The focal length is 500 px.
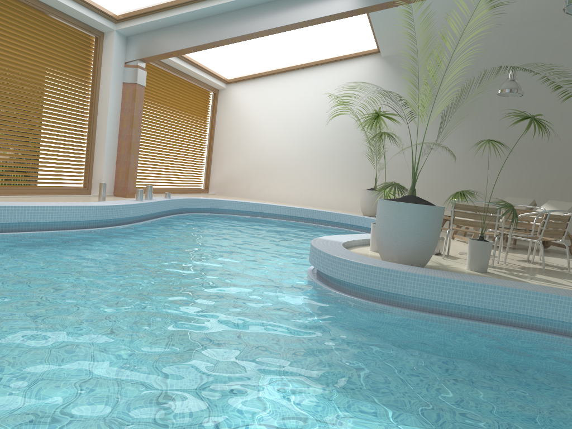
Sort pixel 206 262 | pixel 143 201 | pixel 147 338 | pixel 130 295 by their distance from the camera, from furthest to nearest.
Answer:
pixel 143 201 → pixel 206 262 → pixel 130 295 → pixel 147 338

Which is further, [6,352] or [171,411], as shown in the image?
[6,352]

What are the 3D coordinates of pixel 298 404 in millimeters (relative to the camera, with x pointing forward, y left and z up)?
(2262, -57, -869)

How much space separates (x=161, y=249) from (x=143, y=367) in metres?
3.46

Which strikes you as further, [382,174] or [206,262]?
[382,174]

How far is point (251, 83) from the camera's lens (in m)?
14.0

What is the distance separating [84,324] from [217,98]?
39.2ft

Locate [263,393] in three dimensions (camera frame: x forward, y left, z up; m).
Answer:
(2.34, 0.11, -0.84)

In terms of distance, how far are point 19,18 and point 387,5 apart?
585 centimetres

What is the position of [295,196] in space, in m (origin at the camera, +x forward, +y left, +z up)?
(13.82, -0.27, 0.49)

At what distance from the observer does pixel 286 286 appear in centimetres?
463

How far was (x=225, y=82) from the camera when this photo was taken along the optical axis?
13982 millimetres

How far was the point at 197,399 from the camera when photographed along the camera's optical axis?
220 cm

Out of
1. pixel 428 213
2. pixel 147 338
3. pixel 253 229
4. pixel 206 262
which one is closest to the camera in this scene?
pixel 147 338

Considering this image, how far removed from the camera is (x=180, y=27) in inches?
360

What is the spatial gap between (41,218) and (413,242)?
174 inches

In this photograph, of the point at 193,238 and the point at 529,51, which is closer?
the point at 193,238

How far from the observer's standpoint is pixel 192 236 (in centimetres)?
727

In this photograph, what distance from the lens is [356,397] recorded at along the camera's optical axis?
7.88 ft

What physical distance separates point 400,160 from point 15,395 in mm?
11920

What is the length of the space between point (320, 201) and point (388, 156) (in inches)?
86.6

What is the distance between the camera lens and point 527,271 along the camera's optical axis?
561cm

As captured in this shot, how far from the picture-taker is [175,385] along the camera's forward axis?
2320mm
